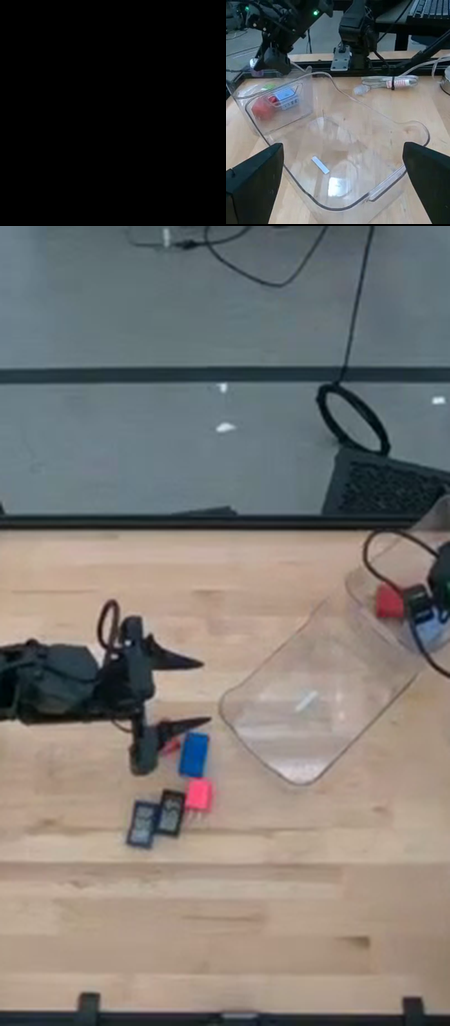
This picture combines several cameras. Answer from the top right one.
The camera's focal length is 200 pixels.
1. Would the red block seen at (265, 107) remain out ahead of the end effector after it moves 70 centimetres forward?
No.
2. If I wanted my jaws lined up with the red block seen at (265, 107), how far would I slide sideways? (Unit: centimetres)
The lateral shift required before the jaws line up with the red block seen at (265, 107) is 13.7 centimetres to the left.
